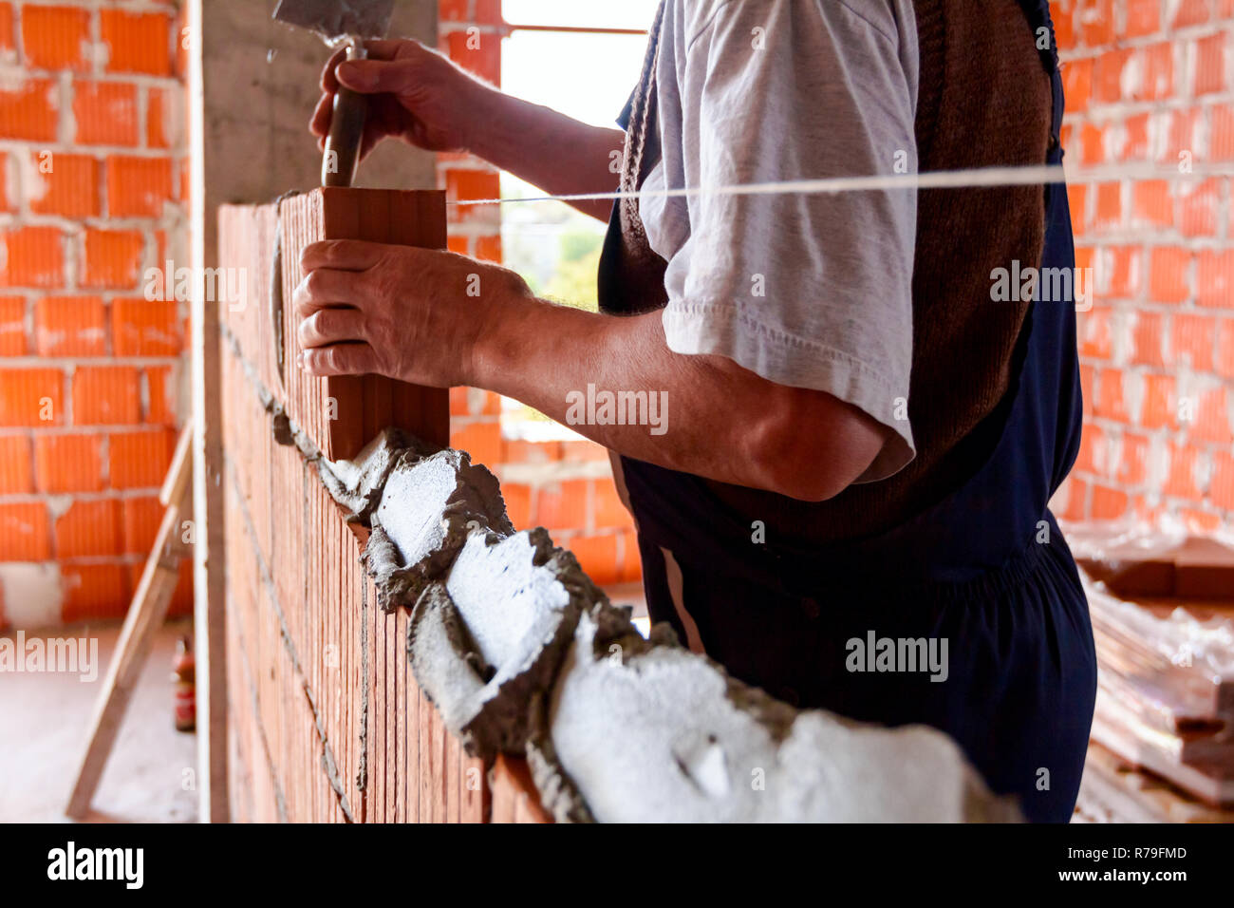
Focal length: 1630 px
(1) Distance of the trowel handle from the lens?
Solution: 1405 mm
(2) depth of the navy blue trousers
Solution: 1143 mm
(3) Give me the depth of the spot at <954, 374>.
Solution: 1049 mm
(4) Find the distance between the navy blue trousers at <985, 662> and the trowel handle at <345, 132>.
Solution: 701 mm
(5) Looking at this photo, what's the depth of the spot at <965, 365>?
Solution: 1047 mm
